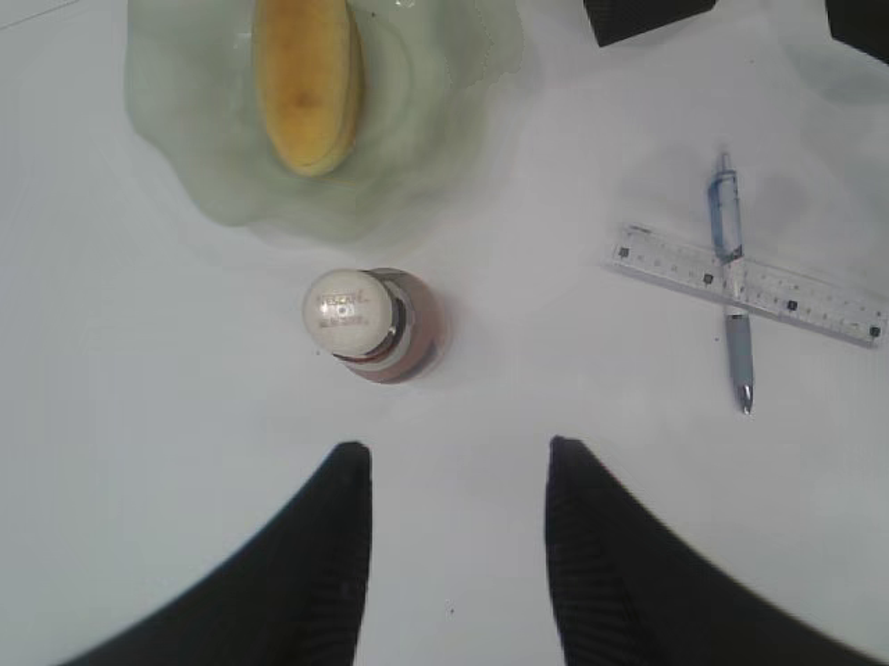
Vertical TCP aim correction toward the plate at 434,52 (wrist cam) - Up
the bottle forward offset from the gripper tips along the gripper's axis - 13.0 cm
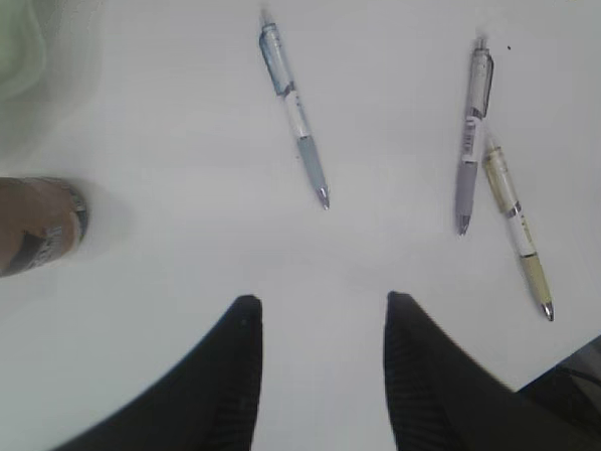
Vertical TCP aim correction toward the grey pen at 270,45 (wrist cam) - Up
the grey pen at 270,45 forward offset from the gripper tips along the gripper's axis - 26.5 cm
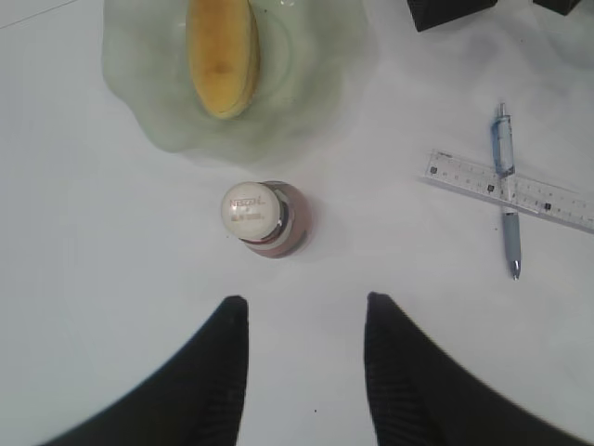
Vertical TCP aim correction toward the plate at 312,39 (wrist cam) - Up
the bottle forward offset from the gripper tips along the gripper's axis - 12.9 cm
